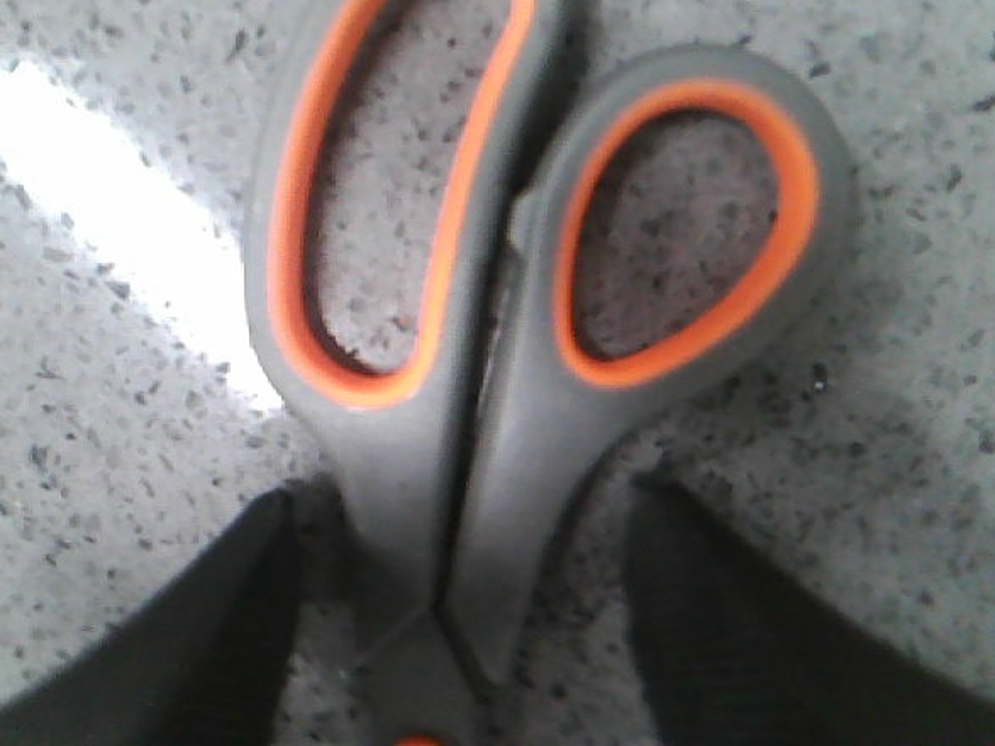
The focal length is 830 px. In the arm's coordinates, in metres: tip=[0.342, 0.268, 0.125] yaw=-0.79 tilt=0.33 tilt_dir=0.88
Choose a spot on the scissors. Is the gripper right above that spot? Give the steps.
Scissors: at (466, 450)
Where the gripper would land: (472, 546)
Offset right in the image ≈ -0.001 m
Offset up in the image ≈ 0.013 m
Image right, in the arm's axes = (cos(yaw), sin(yaw)) = (cos(-0.79), sin(-0.79)) = (0.704, -0.710)
Image up, in the arm's axes = (-sin(yaw), cos(yaw)) = (0.710, 0.704)
Move = offset right * image right + offset up * image up = -0.001 * (0.704, -0.710) + 0.013 * (0.710, 0.704) = (0.009, 0.010) m
Target = tip + move = (0.342, 0.268) + (0.009, 0.010) = (0.351, 0.278) m
Length of the move = sqrt(0.009^2 + 0.010^2) = 0.013 m
Lined up (within 0.02 m)? 0.013 < 0.02, so yes
